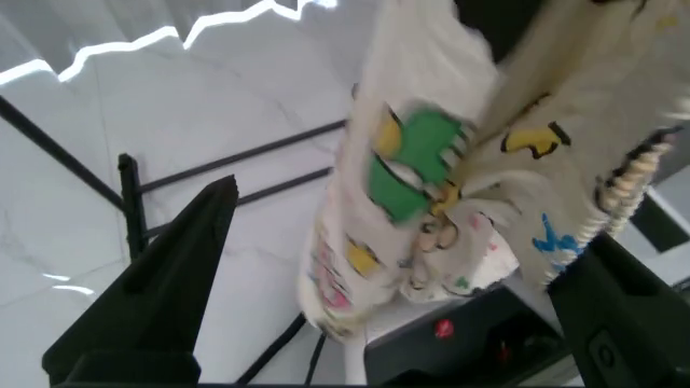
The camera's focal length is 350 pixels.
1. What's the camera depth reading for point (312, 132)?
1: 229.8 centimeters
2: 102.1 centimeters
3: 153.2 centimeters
2
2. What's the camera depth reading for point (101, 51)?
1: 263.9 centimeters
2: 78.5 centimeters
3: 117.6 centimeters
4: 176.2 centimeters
3
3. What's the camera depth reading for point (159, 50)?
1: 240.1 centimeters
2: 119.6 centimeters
2
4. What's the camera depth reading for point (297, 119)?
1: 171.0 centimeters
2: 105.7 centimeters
2
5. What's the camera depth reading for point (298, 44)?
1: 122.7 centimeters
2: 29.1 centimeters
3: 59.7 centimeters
1
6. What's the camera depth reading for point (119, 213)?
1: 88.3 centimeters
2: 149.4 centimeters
1
